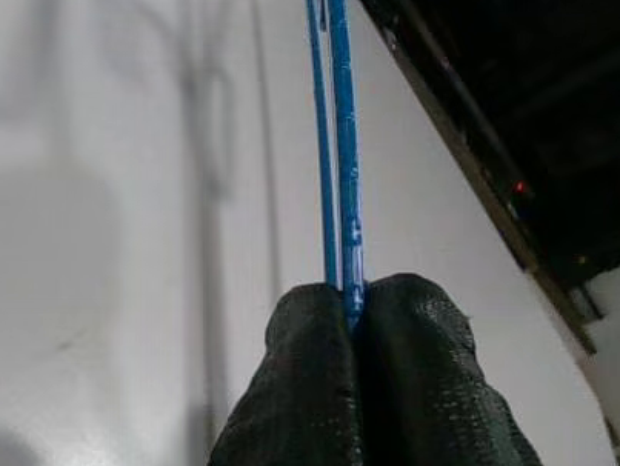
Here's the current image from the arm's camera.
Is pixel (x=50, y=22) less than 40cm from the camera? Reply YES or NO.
YES.
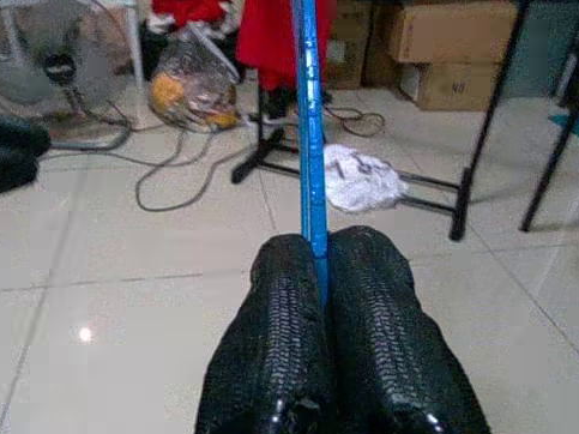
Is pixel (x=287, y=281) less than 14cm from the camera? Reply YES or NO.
YES.
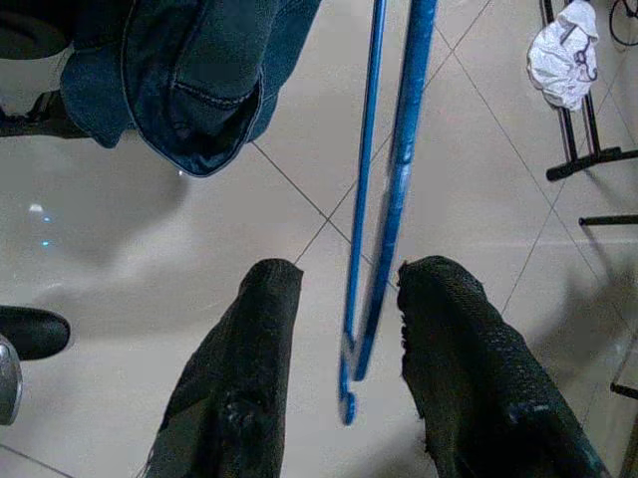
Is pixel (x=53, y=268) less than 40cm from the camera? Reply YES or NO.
NO.
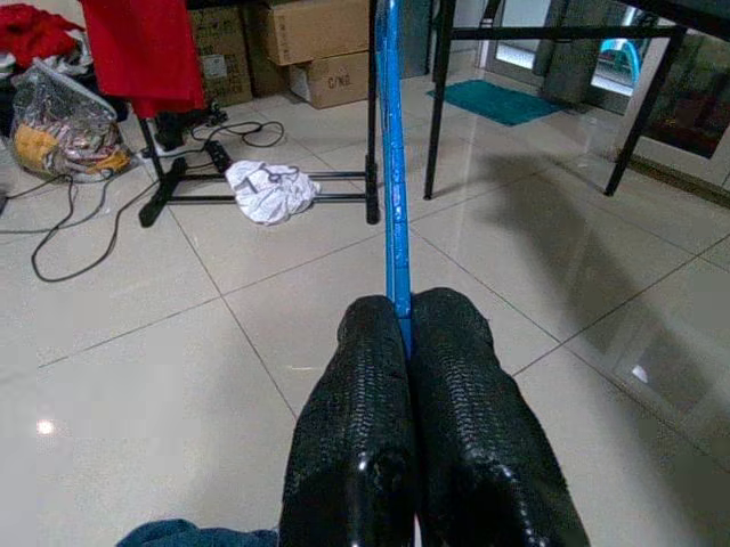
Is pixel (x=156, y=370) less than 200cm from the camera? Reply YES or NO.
YES.
